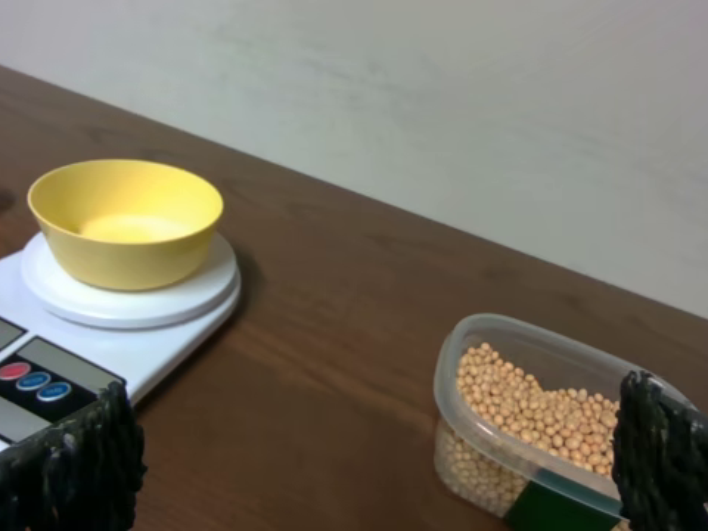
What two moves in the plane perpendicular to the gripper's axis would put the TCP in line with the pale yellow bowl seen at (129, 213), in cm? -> 18.2 centimeters to the left, 4.3 centimeters down
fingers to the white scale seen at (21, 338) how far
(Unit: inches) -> 10.9 inches
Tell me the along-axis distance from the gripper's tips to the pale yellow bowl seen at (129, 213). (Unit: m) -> 0.267 meters
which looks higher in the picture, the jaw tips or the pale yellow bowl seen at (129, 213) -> the pale yellow bowl seen at (129, 213)
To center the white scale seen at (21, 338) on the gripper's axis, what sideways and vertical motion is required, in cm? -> 20.7 centimeters to the left, 8.6 centimeters down
